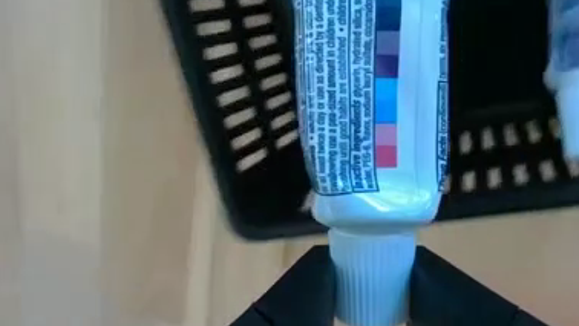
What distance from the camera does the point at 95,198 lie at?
235 mm

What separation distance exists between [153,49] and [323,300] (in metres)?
0.152

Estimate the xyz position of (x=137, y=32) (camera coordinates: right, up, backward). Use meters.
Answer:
(-0.060, 0.051, -0.201)

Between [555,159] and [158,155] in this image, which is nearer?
[555,159]

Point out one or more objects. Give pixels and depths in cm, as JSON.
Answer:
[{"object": "black basket", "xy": [219, 130], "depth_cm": 14.7}, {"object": "white tube", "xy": [374, 54], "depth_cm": 8.2}]

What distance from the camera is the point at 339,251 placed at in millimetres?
90

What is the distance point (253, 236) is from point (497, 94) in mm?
94

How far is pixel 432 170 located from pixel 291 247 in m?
0.133

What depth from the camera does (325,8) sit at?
8.2cm

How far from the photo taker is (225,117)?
15.0 cm

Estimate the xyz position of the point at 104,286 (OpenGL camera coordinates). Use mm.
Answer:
(-92, -62, -252)

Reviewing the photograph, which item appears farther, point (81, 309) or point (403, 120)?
point (81, 309)

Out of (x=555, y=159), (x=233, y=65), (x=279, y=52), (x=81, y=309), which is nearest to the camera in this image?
(x=555, y=159)

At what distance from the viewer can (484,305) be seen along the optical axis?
0.241 feet

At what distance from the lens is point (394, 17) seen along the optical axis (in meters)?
0.081

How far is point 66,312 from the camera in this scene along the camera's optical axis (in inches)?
10.49

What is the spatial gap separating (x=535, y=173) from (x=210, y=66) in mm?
95

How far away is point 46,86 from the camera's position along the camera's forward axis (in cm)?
22.3
